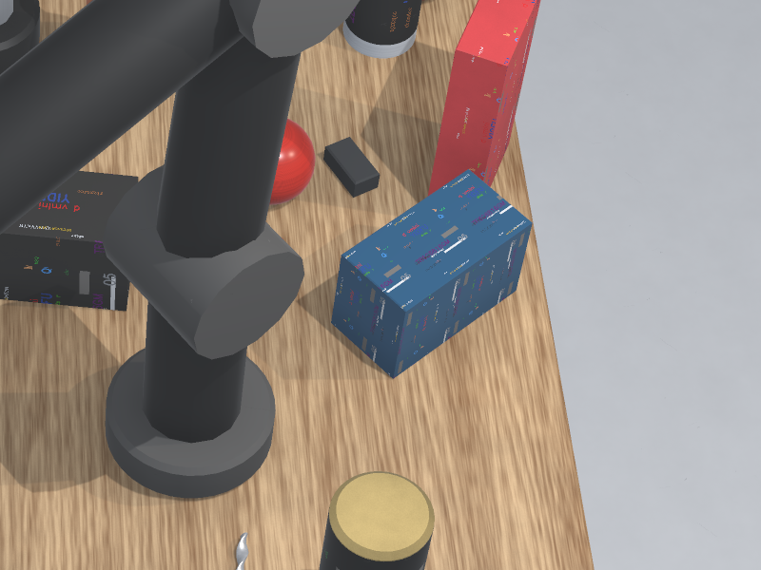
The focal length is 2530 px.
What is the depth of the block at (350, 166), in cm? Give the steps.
Physical size ≈ 4.6 cm
Edge pixels: (332, 143), (370, 190)
Apparent size = √((370 - 332)² + (190 - 143)²) = 60 px
Distance from the camera = focal length · physical size / apparent size = 2530 · 4.6 / 60 = 194.0 cm
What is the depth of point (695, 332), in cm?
301.8
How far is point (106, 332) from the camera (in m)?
1.78
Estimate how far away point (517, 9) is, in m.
1.77
